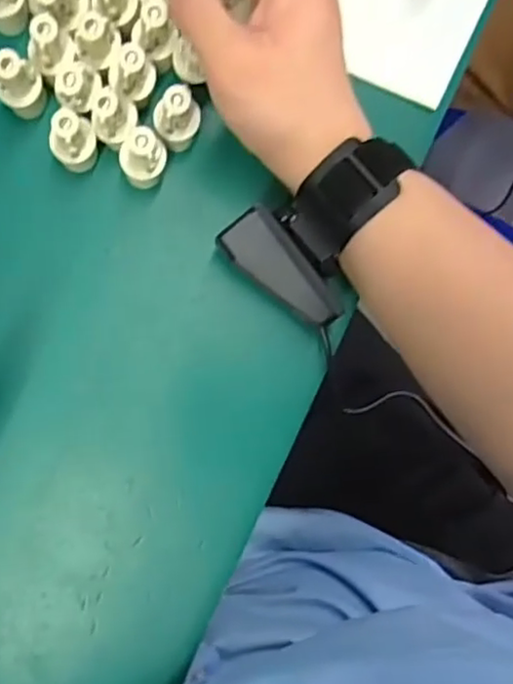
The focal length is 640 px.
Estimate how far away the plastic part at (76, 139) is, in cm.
33.1
